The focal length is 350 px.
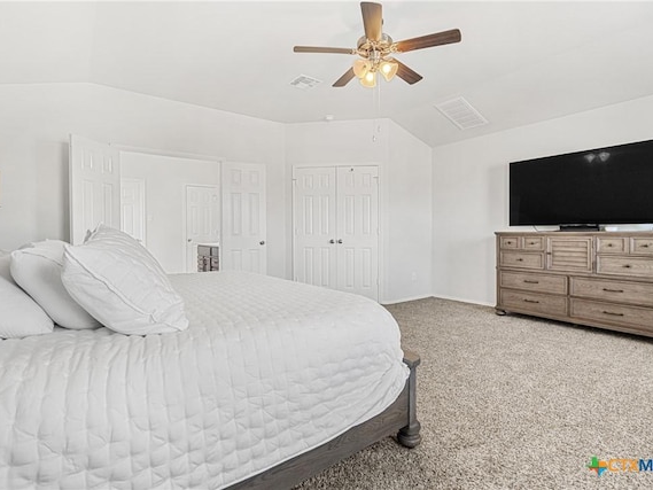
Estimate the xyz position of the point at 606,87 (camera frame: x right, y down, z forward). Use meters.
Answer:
(2.82, -1.58, 3.63)

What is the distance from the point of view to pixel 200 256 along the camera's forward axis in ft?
22.6

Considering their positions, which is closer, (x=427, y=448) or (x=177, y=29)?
(x=427, y=448)

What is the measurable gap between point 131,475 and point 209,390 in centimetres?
26

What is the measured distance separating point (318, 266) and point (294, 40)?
2.93 meters

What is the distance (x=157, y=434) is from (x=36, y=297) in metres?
0.68

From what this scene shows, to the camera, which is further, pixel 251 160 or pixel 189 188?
pixel 189 188

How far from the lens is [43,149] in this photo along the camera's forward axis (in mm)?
3382

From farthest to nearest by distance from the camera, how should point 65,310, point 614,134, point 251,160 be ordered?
point 251,160
point 614,134
point 65,310

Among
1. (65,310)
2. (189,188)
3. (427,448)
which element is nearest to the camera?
(65,310)

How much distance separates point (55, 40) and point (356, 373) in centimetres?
345

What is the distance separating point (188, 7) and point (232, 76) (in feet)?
3.44

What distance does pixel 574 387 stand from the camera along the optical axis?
2.29m

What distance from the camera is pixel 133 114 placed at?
3867mm

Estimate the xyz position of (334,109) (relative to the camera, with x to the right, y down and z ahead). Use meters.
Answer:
(0.10, -1.78, 4.65)

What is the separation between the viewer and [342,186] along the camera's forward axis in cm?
508

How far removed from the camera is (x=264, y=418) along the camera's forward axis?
1.10 meters

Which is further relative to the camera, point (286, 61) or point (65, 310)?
point (286, 61)

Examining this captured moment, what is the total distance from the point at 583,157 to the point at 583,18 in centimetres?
155

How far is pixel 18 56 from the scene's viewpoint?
2.83 m

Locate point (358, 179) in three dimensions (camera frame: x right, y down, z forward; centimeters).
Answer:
(45, -93, 506)

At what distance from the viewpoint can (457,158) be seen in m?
5.36

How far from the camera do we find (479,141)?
508 cm
